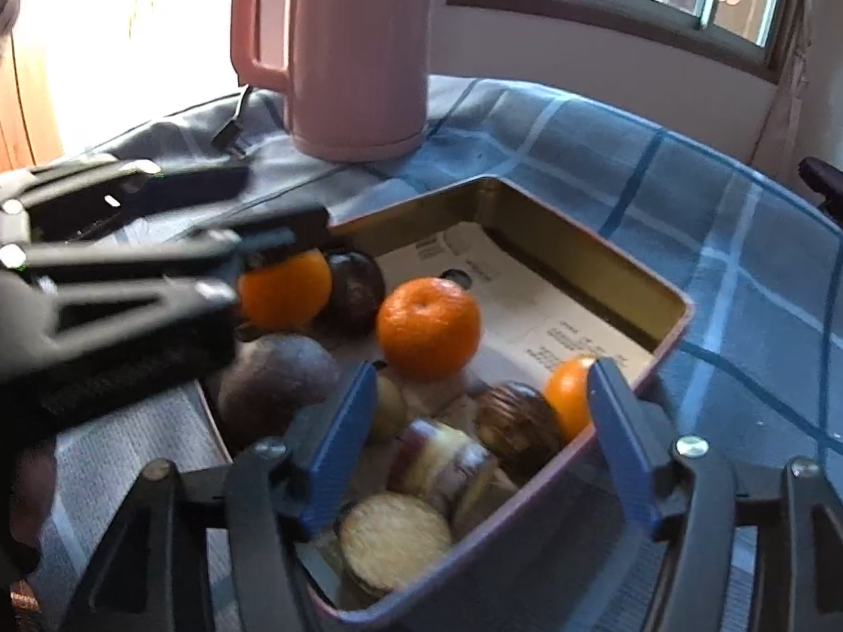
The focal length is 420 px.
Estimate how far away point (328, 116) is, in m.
0.325
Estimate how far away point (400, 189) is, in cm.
30.1
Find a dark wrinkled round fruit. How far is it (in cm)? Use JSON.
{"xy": [357, 293], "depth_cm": 18.6}
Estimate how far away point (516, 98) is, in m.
0.398
